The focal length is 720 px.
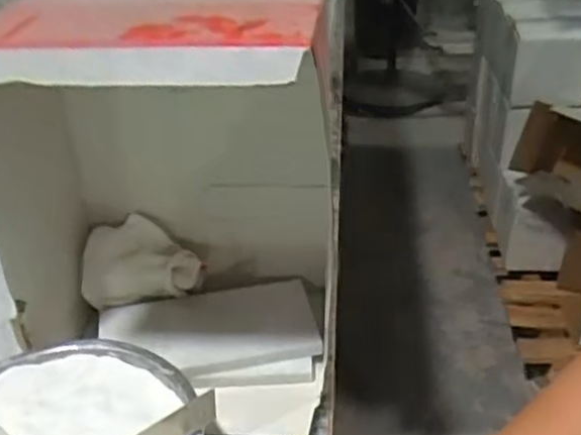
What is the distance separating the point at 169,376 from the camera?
44.3 centimetres

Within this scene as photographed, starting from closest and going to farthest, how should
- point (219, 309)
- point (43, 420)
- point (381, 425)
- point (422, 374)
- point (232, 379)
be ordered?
point (43, 420)
point (232, 379)
point (219, 309)
point (381, 425)
point (422, 374)

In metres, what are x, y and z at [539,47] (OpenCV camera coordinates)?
(0.661, -0.451, 1.879)

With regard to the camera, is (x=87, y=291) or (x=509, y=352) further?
(x=509, y=352)

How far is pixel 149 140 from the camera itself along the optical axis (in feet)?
1.675

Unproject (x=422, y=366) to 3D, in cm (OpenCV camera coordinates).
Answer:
(30.0, 33.8, 163.0)

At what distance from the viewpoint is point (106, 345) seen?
468 millimetres

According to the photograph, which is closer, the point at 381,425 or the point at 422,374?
the point at 381,425

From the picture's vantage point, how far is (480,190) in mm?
2198

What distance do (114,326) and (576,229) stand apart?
3.922 ft

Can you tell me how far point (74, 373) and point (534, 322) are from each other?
4.596 ft

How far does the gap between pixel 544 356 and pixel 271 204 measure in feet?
3.869

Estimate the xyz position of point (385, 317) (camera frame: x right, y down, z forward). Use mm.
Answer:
(226, 238, 1711)

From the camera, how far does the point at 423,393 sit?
1587mm

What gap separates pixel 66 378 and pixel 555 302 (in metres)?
1.450

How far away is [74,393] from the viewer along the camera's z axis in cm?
44.7

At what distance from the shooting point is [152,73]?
0.344 metres

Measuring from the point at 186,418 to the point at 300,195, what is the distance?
0.199 m

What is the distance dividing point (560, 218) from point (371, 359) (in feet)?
1.667

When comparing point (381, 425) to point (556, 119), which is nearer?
point (381, 425)

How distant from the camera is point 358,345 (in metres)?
1.609

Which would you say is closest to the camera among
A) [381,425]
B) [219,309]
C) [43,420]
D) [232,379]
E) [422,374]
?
[43,420]

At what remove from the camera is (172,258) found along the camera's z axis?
0.535 meters
